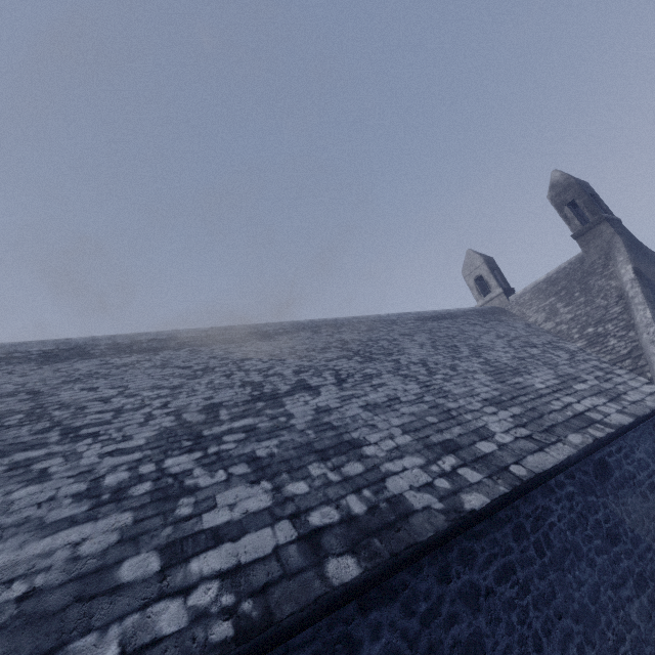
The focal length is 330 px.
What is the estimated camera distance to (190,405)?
6.21 metres

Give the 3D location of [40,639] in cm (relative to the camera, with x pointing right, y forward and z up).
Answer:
(-223, 255, -243)

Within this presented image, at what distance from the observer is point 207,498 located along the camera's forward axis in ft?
13.0

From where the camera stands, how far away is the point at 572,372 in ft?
30.3

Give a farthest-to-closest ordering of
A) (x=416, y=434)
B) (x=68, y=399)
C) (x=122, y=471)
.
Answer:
(x=68, y=399) > (x=416, y=434) > (x=122, y=471)

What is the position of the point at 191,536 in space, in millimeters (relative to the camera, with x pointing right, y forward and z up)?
(-1441, 3480, -2224)

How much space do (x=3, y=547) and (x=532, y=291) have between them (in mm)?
19733

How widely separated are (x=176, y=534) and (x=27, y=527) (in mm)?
1596

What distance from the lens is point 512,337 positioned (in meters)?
12.4

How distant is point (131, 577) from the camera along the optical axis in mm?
3037

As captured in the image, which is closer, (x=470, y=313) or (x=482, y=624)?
(x=482, y=624)

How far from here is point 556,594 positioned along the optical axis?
4.26 m

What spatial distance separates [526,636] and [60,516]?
217 inches

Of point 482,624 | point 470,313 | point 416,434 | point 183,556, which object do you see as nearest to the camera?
point 183,556

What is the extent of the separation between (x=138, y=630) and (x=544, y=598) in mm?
4653

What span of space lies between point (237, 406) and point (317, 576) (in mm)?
3587

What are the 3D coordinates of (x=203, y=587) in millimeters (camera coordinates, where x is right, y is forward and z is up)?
(-1138, 2998, -2384)

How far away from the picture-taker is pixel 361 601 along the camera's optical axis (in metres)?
3.29

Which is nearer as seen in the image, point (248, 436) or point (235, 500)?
point (235, 500)

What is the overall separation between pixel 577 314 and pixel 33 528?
1631cm

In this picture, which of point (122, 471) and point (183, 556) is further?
point (122, 471)

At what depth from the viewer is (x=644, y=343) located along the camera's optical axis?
9.66 m

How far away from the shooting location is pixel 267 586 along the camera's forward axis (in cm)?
304
